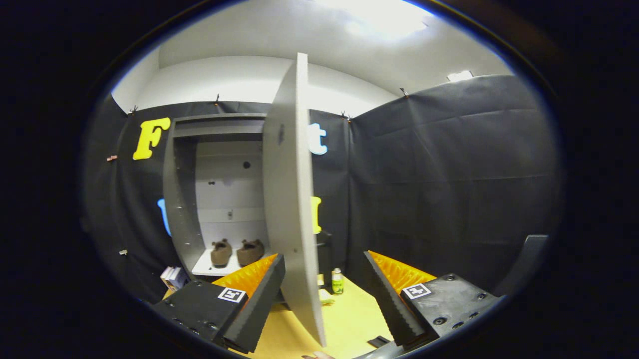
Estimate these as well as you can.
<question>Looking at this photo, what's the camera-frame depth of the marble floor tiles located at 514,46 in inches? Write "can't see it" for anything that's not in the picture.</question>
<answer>can't see it</answer>
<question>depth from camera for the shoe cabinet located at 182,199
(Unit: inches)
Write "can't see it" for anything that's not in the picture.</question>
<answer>16.6 inches.</answer>
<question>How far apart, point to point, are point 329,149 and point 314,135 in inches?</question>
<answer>6.2 inches.</answer>
